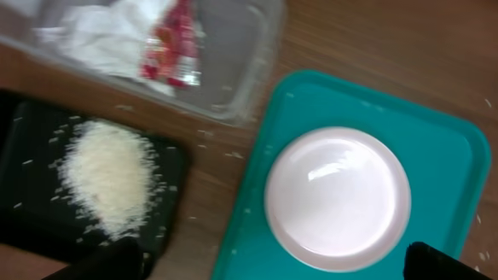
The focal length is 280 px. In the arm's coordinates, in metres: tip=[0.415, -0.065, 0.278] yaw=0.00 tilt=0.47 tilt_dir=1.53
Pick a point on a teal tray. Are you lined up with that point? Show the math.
Teal tray: at (438, 145)
Spot straight below the gripper: (268, 182)
Gap right in the picture ~ 0.235 m
Gap up in the picture ~ 0.053 m
Picture right, in the arm's axes = (cos(yaw), sin(yaw)) = (cos(0.00), sin(0.00)) = (1.000, 0.000)
Picture up, in the arm's axes = (-sin(yaw), cos(yaw)) = (0.000, 1.000)
Move = gap right * picture right + gap up * picture up = 0.235 * (1.000, 0.000) + 0.053 * (0.000, 1.000) = (0.235, 0.053) m
New position = tip + move = (0.415, -0.065) + (0.235, 0.053) = (0.650, -0.012) m
Length of the move = sqrt(0.235**2 + 0.053**2) = 0.241 m
Lined up (within 0.02 m)? 0.241 >= 0.02, so no
